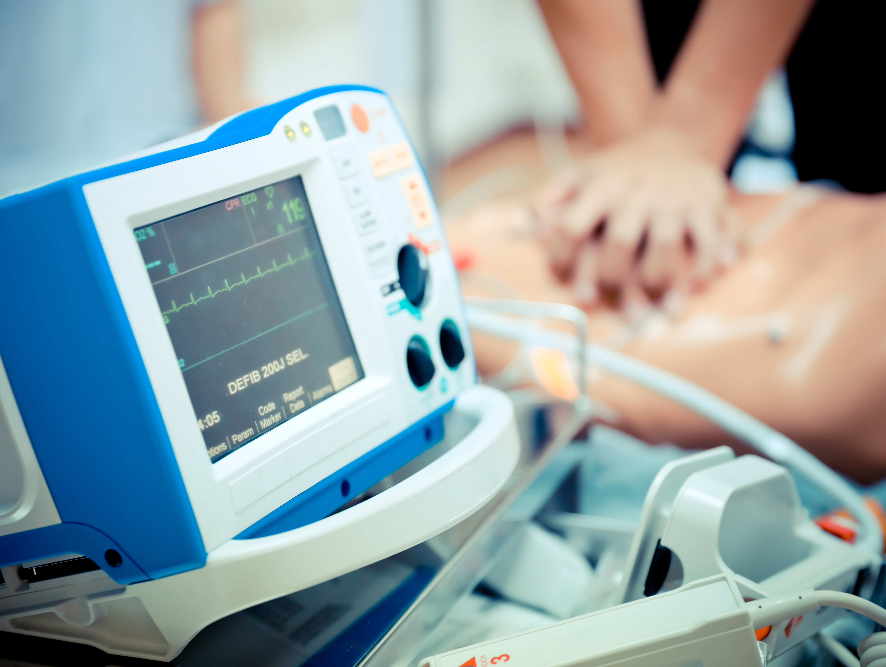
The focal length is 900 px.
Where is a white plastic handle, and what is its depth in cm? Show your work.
Position in the image: (344, 530)
Endpoints: (158, 623), (516, 442)
Size in pixels = sqrt((516 - 158)^2 + (623 - 442)^2) = 401 px
Real size: about 16.2 cm
Distance = focal length * real size / size in pixels = 900 * 16.2 / 401 = 36.4 cm
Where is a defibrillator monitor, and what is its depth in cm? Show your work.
Position in the image: (249, 312)
Endpoints: (228, 200), (273, 426)
Size in pixels = sqrt((273 - 228)^2 + (426 - 200)^2) = 230 px
Real size: about 9.9 cm
Distance = focal length * real size / size in pixels = 900 * 9.9 / 230 = 38.7 cm
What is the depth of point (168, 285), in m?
0.355
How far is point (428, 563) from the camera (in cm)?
45.2
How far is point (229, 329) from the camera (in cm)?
37.9
